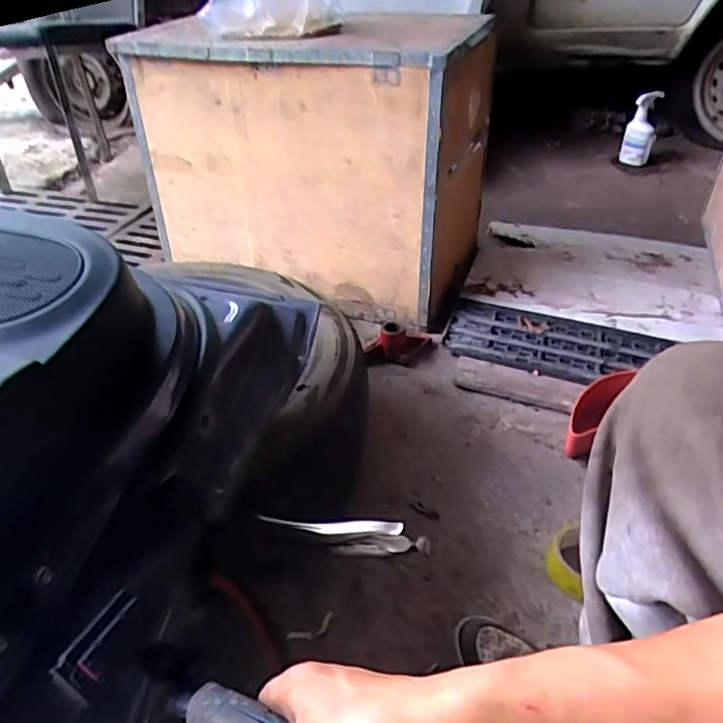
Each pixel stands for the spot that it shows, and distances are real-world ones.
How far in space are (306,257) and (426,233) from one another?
282 millimetres

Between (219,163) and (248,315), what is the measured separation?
1.962 feet

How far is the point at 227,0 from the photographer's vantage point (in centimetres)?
109.5

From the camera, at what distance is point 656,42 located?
1.734 meters

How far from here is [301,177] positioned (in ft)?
3.783

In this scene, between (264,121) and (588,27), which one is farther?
(588,27)

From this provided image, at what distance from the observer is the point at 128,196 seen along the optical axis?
72.92 inches

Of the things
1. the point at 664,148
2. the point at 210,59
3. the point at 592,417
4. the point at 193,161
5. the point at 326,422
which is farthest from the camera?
the point at 664,148

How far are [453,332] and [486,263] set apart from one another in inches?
11.64

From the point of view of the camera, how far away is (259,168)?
1173mm

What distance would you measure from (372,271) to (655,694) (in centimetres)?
104.6

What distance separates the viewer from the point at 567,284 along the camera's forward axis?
4.289 ft

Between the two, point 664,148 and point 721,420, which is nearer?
point 721,420

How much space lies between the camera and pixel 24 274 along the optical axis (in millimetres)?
507

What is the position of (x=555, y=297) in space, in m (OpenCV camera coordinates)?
(0.414, -0.138, 1.282)

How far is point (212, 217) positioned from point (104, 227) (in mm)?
559

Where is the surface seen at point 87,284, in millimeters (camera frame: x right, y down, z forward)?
(-236, -66, 512)

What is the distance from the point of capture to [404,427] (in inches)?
39.97

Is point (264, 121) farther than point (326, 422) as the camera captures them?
Yes

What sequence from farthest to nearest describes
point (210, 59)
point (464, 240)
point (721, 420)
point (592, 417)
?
point (464, 240)
point (210, 59)
point (592, 417)
point (721, 420)

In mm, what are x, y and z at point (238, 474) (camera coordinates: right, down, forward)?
(-131, 120, 633)

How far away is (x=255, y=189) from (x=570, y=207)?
41.32 inches

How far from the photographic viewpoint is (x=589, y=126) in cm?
205.6
